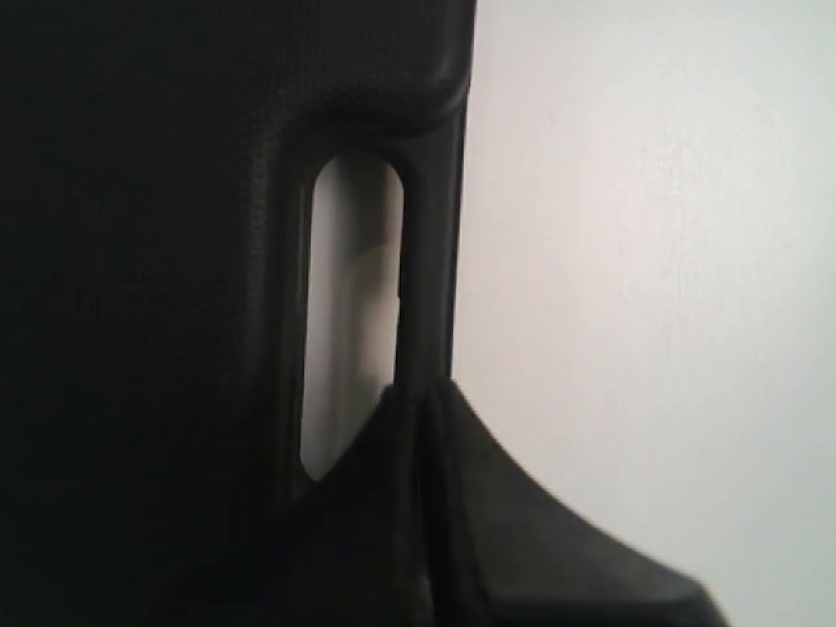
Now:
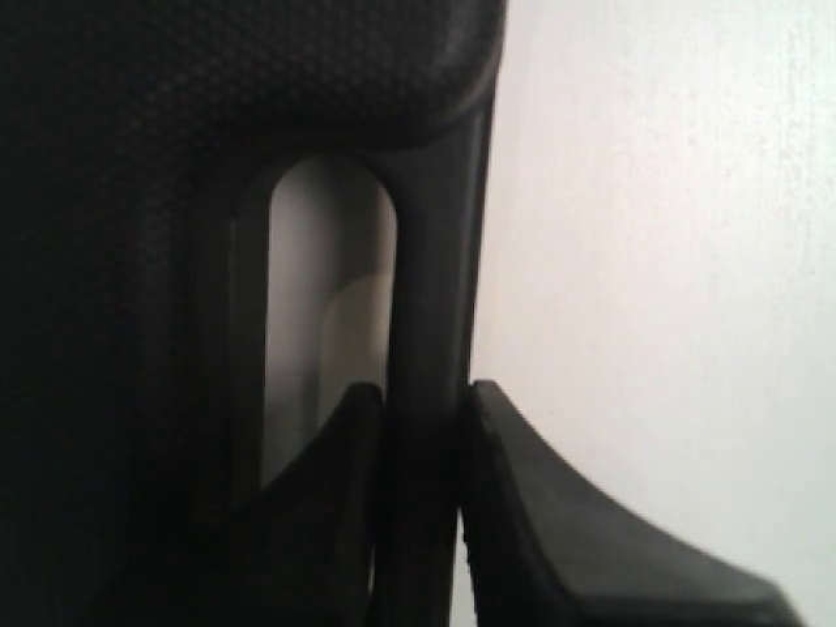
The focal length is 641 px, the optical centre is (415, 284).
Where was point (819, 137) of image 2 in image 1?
[685, 144]
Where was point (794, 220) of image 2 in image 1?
[674, 200]
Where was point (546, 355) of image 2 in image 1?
[509, 302]
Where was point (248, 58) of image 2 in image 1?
[327, 73]
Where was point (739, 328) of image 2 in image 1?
[643, 279]
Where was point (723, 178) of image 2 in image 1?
[622, 172]
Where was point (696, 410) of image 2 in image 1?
[618, 341]
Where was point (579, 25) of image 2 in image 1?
[519, 71]
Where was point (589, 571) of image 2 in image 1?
on the gripper
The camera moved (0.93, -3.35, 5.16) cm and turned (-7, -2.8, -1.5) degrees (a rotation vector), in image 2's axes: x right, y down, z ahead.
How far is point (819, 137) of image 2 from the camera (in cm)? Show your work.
Same point in image 1: (685, 144)
Lens distortion: small
Without the rotation = (685, 144) rotated by (7, 2.8, 1.5) degrees = (738, 63)
Disparity in x = 738 - 819 = -81 px
Pixels from centre = 738 - 415 = 323 px
Depth = (focal length × move right - pixels from centre × move ahead) / disparity = (641 × 0.93 - 323 × 5.16) / (-81) = (596.13 - 1666.68) / (-81) = -1070.55 / (-81) = 13.2 cm
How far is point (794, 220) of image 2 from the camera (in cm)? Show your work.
Same point in image 1: (674, 200)
Lens distortion: small
Without the rotation = (674, 200) rotated by (7, 2.8, 1.5) degrees = (721, 123)
Disparity in y = 123 - 220 = -97 px
Pixels from centre = 123 - 284 = -161 px
Depth = (focal length × move down - pixels from centre × move ahead) / disparity = (641 × (-3.35) - (-161) × 5.16) / (-97) = (-2147.35 - (-830.76)) / (-97) = -1316.59 / (-97) = 13.6 cm
